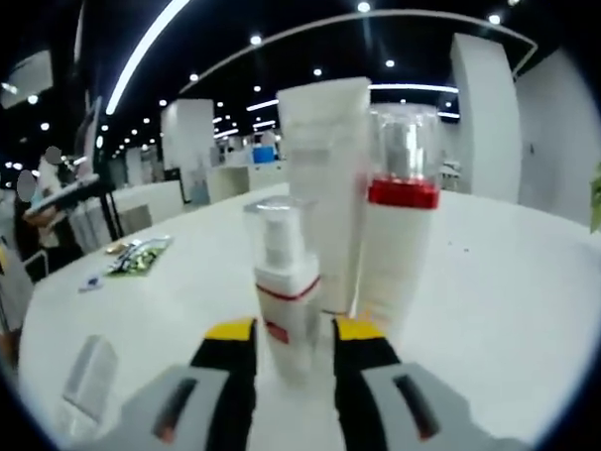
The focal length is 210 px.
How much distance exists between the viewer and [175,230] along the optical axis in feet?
1.425

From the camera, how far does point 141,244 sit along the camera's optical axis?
356mm

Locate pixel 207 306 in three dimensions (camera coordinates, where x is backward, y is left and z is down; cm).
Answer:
(-19.3, 9.8, 8.6)

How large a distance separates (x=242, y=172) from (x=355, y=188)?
3.806 m

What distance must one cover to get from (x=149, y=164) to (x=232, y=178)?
304.6cm

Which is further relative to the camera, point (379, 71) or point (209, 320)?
point (379, 71)

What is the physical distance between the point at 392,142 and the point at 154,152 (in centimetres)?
608.0

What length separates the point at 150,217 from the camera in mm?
1568

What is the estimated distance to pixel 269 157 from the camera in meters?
2.963

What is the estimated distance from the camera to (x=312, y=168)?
0.113m

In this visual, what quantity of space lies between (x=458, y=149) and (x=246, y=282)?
5.887 m

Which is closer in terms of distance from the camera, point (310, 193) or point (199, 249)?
point (310, 193)

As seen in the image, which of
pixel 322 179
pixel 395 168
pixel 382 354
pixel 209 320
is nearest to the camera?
pixel 382 354

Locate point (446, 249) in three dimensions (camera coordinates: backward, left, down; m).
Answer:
(-0.270, -0.233, 0.037)

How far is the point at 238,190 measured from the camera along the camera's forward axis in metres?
3.708

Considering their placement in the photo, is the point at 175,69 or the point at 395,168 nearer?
the point at 395,168

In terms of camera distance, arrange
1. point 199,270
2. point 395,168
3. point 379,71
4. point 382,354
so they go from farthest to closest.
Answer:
1. point 379,71
2. point 199,270
3. point 395,168
4. point 382,354

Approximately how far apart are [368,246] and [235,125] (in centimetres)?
615.5

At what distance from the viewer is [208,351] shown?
6.8 centimetres

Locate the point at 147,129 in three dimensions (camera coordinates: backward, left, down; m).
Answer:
(-4.048, 4.135, -2.643)

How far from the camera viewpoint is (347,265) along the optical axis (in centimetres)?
12.4

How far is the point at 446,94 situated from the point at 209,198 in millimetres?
6019

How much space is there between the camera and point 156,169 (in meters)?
4.309
